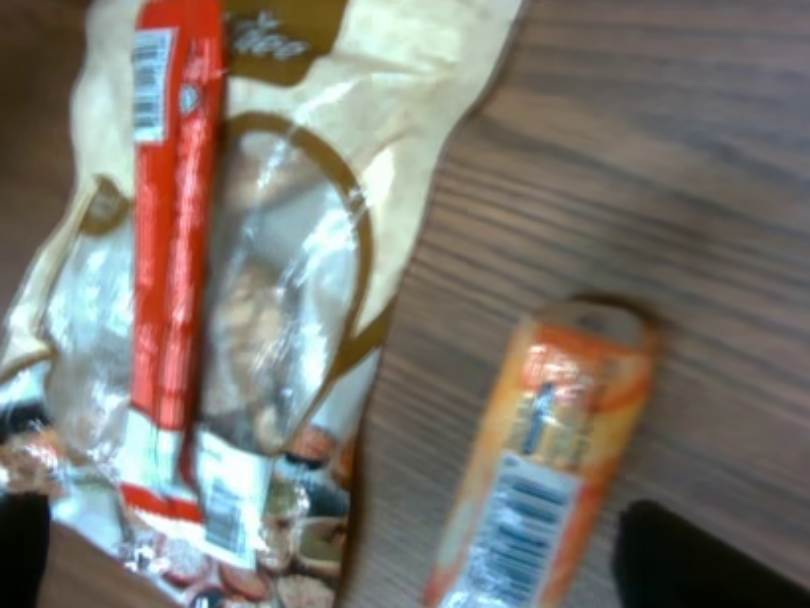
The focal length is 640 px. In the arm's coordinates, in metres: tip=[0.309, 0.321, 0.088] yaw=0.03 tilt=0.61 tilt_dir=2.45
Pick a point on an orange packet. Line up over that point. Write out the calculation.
Orange packet: at (575, 377)
Going straight down, the gripper lands at: (493, 409)
Gap right in the image: about 0.028 m
Gap up in the image: about 0.019 m
Image right, in the arm's axes = (cos(yaw), sin(yaw)) = (cos(0.03), sin(0.03)) = (1.000, 0.030)
Image up, in the arm's axes = (-sin(yaw), cos(yaw)) = (-0.030, 1.000)
Move = gap right * image right + gap up * image up = 0.028 * (1.000, 0.030) + 0.019 * (-0.030, 1.000) = (0.027, 0.020) m
New position = tip + move = (0.309, 0.321) + (0.027, 0.020) = (0.336, 0.341) m
Length of the move = sqrt(0.027^2 + 0.020^2) = 0.034 m
Already lined up (within 0.02 m)? 0.034 >= 0.02, so no
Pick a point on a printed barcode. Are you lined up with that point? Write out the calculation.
Printed barcode: at (153, 40)
Going straight down, the gripper lands at: (493, 409)
Gap right in the image: about -0.092 m
Gap up in the image: about 0.105 m
Image right, in the arm's axes = (cos(yaw), sin(yaw)) = (cos(0.03), sin(0.03)) = (1.000, 0.030)
Image up, in the arm's axes = (-sin(yaw), cos(yaw)) = (-0.030, 1.000)
Move = gap right * image right + gap up * image up = -0.092 * (1.000, 0.030) + 0.105 * (-0.030, 1.000) = (-0.095, 0.102) m
New position = tip + move = (0.309, 0.321) + (-0.095, 0.102) = (0.214, 0.423) m
Length of the move = sqrt((-0.095)^2 + 0.102^2) = 0.139 m
Lined up (within 0.02 m)? 0.139 >= 0.02, so no
